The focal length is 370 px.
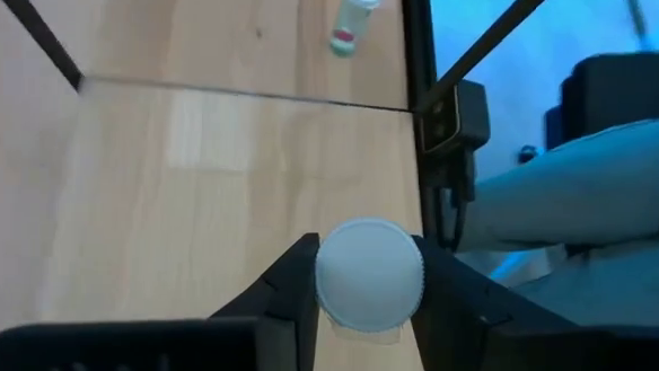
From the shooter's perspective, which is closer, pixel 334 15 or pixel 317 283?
pixel 317 283

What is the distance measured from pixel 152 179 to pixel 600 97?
2.437 feet

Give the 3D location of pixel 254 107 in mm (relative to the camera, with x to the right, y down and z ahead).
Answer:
(-46, -47, 223)

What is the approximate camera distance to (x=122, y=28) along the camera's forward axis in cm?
27.0

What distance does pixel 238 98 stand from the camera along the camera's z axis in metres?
0.22

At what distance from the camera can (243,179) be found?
207mm

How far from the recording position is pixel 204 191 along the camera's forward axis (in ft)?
0.66

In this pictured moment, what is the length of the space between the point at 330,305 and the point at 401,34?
0.31 m

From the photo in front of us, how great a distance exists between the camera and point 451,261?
0.281 feet

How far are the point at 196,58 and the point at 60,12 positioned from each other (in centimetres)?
9.7

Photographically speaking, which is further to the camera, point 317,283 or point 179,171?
point 179,171

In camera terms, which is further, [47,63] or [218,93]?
[47,63]

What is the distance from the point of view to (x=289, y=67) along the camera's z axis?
29.5cm

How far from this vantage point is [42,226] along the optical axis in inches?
8.56

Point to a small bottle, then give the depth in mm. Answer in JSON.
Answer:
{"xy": [369, 273], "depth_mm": 87}

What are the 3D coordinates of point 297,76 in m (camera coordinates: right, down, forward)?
(-0.026, -0.087, 0.294)

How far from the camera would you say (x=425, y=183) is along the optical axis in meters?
0.28

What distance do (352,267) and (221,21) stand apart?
0.27m
